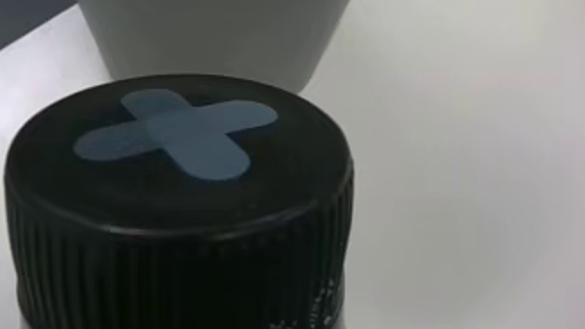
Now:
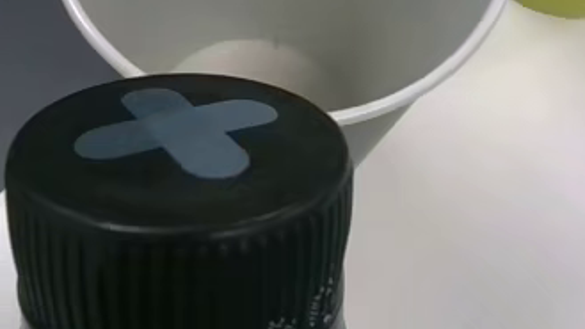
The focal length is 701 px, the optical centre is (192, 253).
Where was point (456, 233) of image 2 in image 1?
[425, 140]
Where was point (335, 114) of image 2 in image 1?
out of view
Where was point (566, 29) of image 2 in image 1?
out of view
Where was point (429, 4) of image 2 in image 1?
out of view
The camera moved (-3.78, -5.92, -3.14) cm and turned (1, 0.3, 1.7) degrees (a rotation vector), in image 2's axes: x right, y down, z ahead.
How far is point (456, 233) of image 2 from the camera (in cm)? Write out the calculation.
Same point in image 1: (425, 140)
Lens distortion: small
Corrected for the turn = (425, 140) rotated by (-1, -0.3, -1.7) degrees = (417, 146)
Shift in y = 146 − 233 = -87 px
Pixels from centre = 146 − 253 = -107 px
Depth = (focal length × move down − pixels from centre × move ahead) ÷ shift = (701 × (-5.92) − (-107) × (-3.14)) ÷ (-87) = (-4149.92 − 335.98) ÷ (-87) = -4485.9 ÷ (-87) = 51.6 cm
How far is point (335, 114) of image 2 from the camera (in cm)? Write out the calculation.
Same point in image 1: out of view, so can't triangulate
Estimated depth ≈ 28.4 cm
